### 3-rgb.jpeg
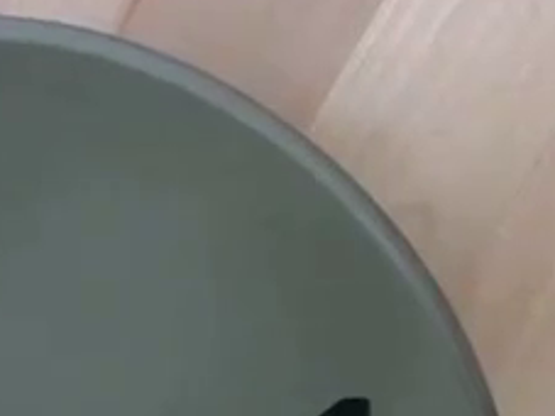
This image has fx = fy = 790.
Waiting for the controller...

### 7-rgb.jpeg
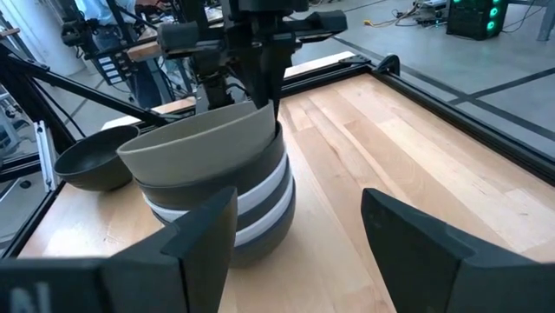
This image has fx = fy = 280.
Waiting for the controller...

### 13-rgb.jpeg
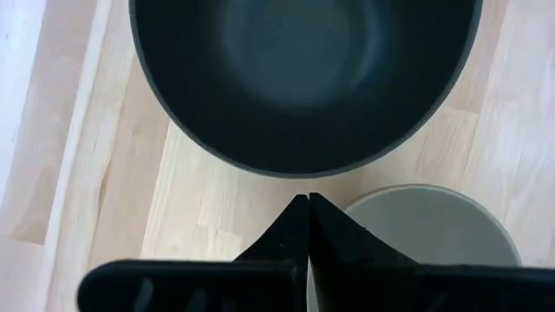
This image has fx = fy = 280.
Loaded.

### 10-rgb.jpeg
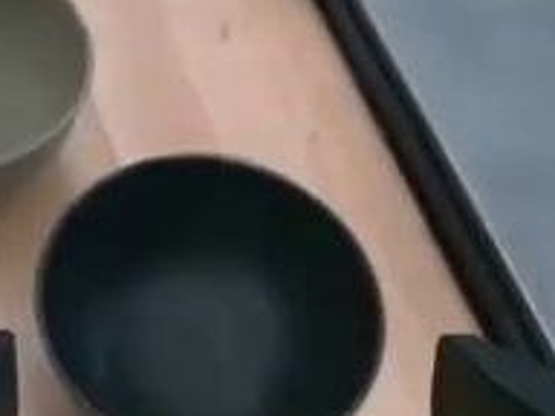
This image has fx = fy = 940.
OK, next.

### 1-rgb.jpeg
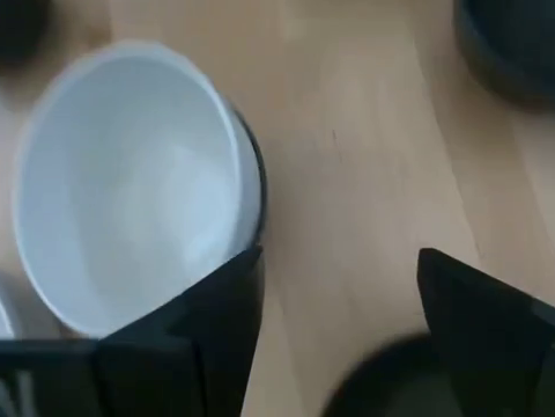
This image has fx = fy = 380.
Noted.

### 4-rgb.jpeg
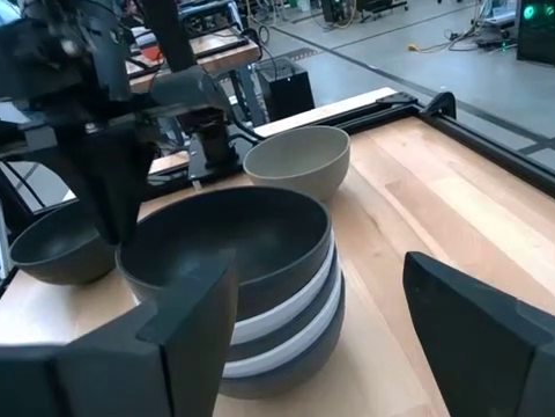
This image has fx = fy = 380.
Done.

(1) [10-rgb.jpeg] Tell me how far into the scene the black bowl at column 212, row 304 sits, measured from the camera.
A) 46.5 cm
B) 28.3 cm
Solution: A)
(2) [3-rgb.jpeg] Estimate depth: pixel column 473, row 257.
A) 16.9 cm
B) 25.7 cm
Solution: A)
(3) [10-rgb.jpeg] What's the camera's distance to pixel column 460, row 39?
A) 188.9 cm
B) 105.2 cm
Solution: A)
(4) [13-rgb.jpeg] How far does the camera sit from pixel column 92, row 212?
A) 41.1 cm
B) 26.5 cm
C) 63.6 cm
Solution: B)
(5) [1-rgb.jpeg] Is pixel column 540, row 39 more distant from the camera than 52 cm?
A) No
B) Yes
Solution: A)
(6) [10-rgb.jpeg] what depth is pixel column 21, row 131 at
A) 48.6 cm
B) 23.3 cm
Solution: A)
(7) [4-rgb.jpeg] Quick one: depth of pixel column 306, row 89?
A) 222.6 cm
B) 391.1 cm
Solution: A)
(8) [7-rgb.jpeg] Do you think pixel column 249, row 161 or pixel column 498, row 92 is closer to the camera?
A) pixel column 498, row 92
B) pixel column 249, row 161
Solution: B)
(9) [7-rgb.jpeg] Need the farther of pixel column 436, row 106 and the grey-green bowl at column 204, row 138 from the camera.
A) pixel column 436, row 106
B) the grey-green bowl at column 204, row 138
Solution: A)
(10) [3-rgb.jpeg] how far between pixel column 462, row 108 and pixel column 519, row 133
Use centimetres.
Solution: 1.3 cm
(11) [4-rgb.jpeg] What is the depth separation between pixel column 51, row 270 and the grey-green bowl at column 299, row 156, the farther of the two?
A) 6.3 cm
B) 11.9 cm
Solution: B)
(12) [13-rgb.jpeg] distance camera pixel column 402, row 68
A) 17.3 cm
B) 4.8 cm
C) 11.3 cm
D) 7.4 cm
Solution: A)
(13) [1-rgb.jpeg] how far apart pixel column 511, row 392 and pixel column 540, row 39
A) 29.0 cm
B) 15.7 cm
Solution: A)
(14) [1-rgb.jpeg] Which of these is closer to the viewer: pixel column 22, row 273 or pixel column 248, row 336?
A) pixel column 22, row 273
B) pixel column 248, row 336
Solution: B)
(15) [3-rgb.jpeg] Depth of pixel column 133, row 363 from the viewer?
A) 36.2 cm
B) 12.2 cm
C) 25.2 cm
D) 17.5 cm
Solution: D)
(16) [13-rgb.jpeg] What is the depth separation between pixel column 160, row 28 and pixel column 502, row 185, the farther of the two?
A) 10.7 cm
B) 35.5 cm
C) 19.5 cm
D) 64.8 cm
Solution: A)
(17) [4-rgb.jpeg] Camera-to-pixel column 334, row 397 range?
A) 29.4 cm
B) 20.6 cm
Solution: A)
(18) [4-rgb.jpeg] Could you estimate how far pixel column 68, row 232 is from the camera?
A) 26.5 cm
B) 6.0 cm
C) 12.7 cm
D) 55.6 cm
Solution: D)
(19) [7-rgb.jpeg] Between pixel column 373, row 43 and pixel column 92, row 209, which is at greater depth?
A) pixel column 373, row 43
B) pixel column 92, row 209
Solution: A)
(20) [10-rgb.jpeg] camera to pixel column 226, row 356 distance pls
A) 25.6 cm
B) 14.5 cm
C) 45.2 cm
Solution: C)
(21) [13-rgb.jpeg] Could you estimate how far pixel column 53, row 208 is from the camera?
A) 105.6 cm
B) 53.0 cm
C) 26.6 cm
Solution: C)
